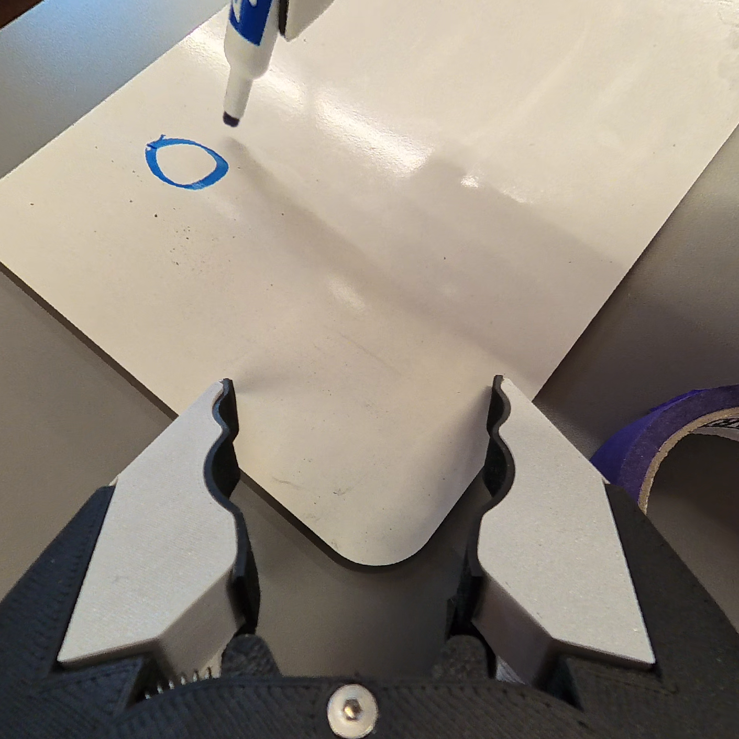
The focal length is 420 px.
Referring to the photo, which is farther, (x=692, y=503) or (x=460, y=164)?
(x=460, y=164)

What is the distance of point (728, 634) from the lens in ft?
0.189

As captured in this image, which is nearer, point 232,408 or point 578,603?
point 578,603

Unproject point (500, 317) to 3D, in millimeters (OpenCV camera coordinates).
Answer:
(50, -18, 165)

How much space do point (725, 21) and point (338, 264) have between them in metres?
0.227

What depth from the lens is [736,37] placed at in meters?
0.222

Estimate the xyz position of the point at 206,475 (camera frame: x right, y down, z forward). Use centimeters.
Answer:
(-3.6, 2.4, 8.9)

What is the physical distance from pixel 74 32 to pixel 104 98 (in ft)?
0.160

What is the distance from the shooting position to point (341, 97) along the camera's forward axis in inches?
8.24

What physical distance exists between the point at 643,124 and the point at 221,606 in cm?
24.7

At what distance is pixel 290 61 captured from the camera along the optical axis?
218mm

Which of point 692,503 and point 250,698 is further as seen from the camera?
point 692,503

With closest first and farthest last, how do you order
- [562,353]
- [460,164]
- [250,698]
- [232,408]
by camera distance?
[250,698], [232,408], [562,353], [460,164]

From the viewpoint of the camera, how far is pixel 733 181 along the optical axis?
191 millimetres

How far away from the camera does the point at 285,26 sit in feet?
0.526

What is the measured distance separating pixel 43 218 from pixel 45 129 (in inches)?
2.05

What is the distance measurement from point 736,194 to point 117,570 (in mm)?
254

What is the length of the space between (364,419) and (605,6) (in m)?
0.241

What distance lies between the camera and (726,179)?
192mm

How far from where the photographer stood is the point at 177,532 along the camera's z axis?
0.246ft

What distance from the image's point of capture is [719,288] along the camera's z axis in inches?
6.75

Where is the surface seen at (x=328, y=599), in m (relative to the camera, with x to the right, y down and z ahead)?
(-0.013, 0.075, 0.127)

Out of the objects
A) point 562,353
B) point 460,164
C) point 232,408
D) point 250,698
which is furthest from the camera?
point 460,164
